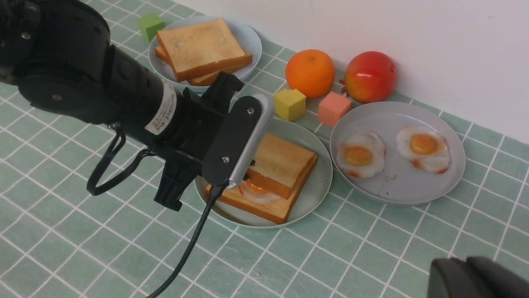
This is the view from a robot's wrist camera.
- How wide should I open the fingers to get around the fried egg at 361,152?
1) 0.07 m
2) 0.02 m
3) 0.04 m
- 1
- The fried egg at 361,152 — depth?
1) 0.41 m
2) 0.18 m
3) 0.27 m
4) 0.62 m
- 4
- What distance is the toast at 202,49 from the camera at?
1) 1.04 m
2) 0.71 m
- 2
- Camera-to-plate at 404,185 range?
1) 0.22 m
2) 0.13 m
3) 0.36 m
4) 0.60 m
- 4
